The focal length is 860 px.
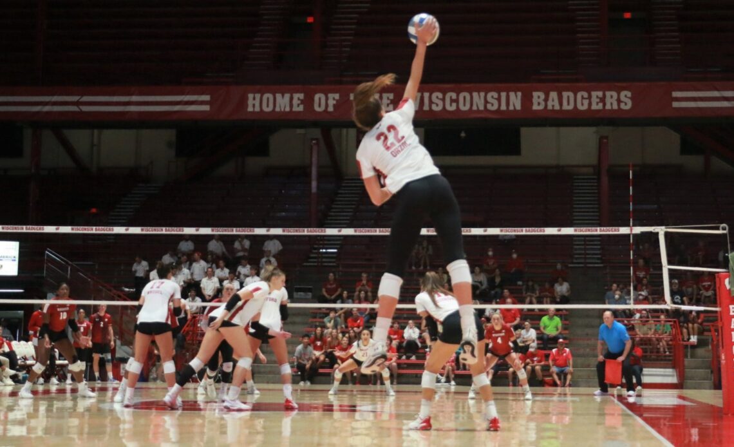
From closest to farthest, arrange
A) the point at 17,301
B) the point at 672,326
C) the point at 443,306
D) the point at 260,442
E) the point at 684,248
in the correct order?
the point at 260,442 → the point at 443,306 → the point at 17,301 → the point at 672,326 → the point at 684,248

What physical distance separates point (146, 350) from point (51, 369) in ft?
25.0

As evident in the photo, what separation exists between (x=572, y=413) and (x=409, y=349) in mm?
8687

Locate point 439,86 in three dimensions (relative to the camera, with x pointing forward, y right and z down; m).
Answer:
(21.34, 1.79, -3.39)

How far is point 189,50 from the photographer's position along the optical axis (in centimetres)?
2631

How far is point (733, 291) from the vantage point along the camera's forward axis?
10523 millimetres

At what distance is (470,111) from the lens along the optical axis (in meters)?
21.4

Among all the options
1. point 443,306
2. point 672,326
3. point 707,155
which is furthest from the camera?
point 707,155

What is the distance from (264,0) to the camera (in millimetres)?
27234

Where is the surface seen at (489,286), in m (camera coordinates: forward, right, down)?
(20.52, 2.92, 1.51)

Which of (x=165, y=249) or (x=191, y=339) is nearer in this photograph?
(x=191, y=339)

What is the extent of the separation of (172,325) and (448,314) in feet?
15.9

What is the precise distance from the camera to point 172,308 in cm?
1068

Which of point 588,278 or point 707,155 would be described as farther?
point 707,155

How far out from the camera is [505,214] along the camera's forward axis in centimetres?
2498

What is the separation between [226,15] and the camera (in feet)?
88.6

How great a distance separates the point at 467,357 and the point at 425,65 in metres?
18.7

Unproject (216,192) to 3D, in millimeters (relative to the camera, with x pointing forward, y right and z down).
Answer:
(27234, -4746, -986)

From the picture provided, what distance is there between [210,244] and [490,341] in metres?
10.4

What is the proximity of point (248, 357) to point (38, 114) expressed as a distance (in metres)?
14.7

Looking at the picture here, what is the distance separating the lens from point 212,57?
25.9 meters

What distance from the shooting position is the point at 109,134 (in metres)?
29.8

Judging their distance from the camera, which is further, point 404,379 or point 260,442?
point 404,379
